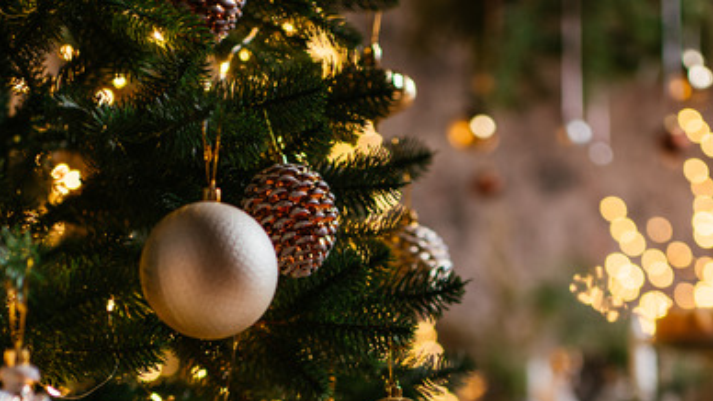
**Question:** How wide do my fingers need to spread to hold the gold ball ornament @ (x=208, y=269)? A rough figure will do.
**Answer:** approximately 8 cm

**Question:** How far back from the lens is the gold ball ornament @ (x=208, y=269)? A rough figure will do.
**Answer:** approximately 77 cm

